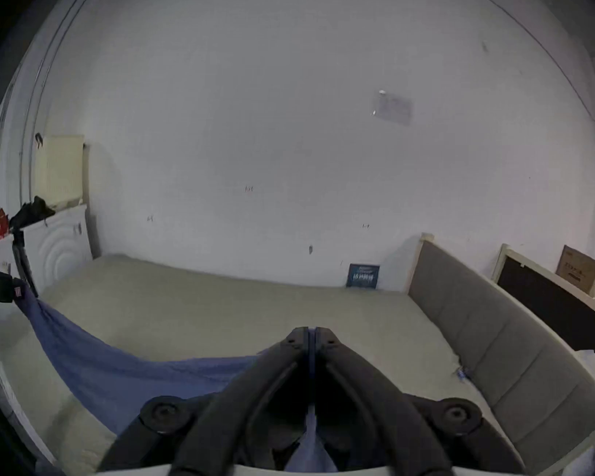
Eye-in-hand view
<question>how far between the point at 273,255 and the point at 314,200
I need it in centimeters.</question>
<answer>35.6 cm</answer>
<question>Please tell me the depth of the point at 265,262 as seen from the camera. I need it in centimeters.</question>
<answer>110.0 cm</answer>
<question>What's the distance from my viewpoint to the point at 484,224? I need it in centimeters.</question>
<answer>98.8 cm</answer>
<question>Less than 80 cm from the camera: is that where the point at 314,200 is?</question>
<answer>no</answer>
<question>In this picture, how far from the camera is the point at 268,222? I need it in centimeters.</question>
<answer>103.8 cm</answer>
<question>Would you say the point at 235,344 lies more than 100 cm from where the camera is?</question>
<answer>no</answer>
